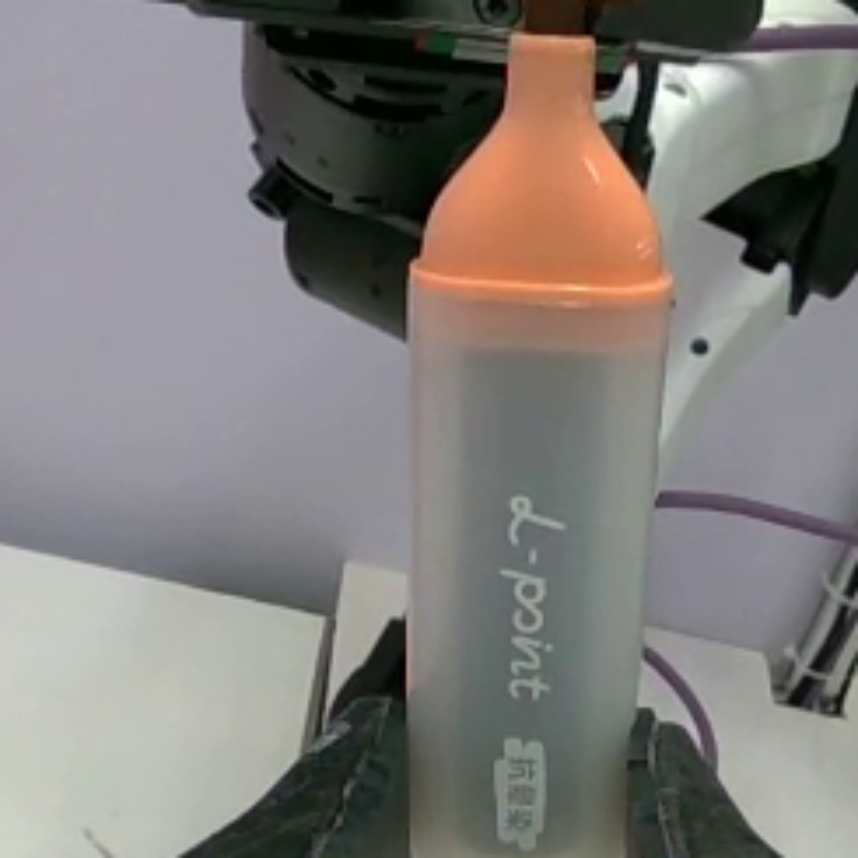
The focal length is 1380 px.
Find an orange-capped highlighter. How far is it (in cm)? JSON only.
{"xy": [541, 281], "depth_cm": 11.6}
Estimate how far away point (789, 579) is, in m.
0.864
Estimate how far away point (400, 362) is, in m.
0.765
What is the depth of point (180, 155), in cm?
70.1
